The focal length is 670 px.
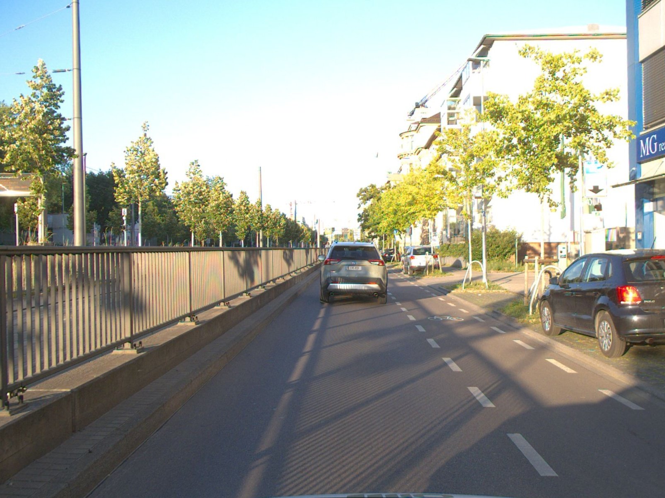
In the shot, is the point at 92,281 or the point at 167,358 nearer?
the point at 92,281

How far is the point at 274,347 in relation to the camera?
10283 mm

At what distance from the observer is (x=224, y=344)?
957 centimetres

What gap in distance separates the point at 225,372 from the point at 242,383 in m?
0.60

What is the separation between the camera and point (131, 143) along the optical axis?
30074mm

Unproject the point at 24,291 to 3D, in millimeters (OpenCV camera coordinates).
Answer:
(-2069, 270, 4618)

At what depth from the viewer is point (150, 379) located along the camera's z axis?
6.83 m

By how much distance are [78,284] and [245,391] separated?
2.32m

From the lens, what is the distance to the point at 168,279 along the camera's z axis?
320 inches

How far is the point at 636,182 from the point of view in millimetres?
19740

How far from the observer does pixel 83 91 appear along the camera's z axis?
78.9ft

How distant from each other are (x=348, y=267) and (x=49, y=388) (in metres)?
12.7

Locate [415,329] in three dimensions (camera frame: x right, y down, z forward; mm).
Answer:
(1566, 1452, 12676)

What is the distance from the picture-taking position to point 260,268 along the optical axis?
1648cm

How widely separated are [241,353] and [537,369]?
13.4 feet

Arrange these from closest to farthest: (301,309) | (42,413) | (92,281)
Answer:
(42,413) → (92,281) → (301,309)

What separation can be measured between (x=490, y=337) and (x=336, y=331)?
8.98 feet

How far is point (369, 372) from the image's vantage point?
27.0 feet

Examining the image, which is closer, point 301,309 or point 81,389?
point 81,389

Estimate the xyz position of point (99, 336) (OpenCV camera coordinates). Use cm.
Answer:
(-201, 73, 592)

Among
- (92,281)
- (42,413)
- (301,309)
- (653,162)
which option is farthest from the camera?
(653,162)

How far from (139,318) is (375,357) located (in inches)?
143
